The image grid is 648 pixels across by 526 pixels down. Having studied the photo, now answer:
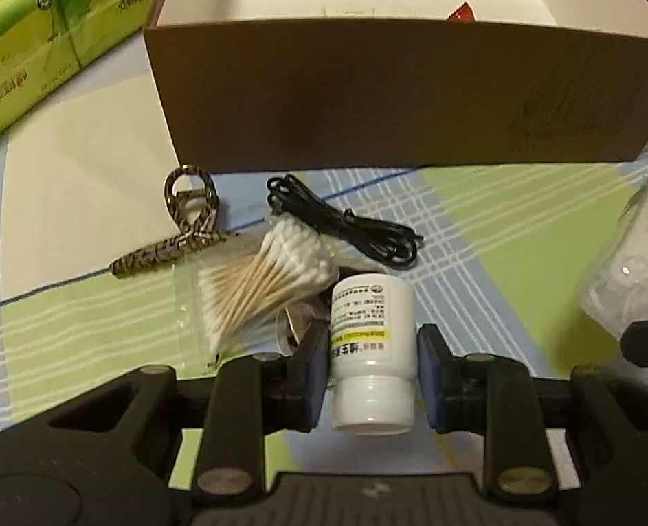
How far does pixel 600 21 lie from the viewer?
1.158 feet

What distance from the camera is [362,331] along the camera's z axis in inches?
5.77

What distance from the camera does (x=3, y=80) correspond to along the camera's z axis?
1.039ft

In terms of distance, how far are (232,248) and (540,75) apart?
0.200 m

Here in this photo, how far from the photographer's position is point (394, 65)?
10.18 inches

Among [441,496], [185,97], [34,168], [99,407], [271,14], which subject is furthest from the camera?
[271,14]

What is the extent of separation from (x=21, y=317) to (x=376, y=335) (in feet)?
0.790

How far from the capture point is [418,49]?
24.9 centimetres

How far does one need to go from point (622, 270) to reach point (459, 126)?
0.546 feet

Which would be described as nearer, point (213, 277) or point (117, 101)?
point (213, 277)

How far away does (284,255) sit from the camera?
24.8 cm

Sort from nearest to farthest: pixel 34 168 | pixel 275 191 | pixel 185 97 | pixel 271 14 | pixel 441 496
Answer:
pixel 441 496 < pixel 185 97 < pixel 275 191 < pixel 34 168 < pixel 271 14

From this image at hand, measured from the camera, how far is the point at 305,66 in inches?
10.14

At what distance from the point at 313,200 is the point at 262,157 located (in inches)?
1.89

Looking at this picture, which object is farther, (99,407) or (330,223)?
(330,223)

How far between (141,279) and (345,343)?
186mm

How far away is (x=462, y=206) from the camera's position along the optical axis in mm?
320

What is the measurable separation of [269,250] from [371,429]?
0.412ft

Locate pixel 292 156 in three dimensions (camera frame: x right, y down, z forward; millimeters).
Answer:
(-21, -67, 320)

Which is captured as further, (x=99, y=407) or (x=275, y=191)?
(x=275, y=191)

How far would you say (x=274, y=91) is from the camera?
0.272 meters

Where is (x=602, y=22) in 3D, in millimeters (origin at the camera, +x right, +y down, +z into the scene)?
(232, -199, 348)

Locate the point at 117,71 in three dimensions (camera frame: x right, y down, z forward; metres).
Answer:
(-0.179, -0.156, 0.388)
